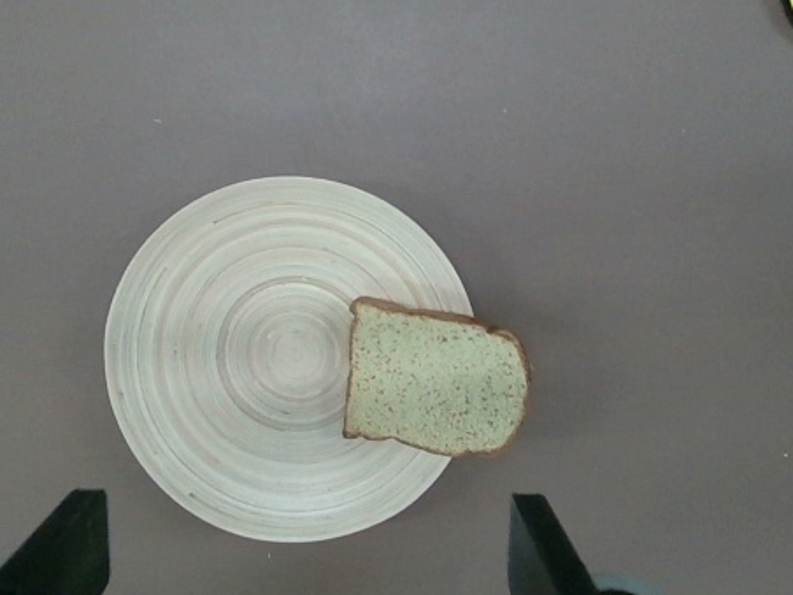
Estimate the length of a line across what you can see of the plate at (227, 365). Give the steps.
True size ≈ 29.9 cm
Edge pixels: (255, 539), (309, 178)
Apparent size = √((309 − 255)² + (539 − 178)²) = 365 px
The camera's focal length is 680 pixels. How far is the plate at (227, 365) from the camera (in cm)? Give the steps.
Depth = focal length × true size ÷ apparent size = 680 × 29.9 ÷ 365 = 55.7 cm
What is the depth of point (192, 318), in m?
0.558
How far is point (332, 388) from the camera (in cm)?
57.0
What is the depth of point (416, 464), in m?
0.553
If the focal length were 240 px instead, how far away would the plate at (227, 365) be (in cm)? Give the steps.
Depth = focal length × true size ÷ apparent size = 240 × 29.9 ÷ 365 = 19.7 cm
